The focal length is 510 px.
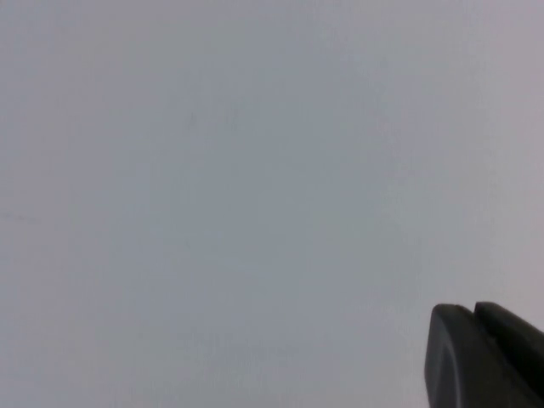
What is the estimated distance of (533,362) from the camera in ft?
0.285

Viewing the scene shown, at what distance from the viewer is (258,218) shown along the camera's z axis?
1.286 feet

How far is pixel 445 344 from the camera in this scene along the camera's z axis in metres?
0.098

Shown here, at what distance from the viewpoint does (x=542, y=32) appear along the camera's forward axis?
0.355m

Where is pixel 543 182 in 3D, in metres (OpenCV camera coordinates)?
(0.198, -0.021, 0.373)

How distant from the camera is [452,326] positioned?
9.8 cm

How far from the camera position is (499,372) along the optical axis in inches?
3.20

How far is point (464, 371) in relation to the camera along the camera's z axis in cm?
8.2

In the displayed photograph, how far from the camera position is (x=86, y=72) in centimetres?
38.6

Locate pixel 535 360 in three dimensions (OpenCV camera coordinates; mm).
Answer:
(45, 25, 86)

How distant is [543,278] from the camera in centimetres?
38.2
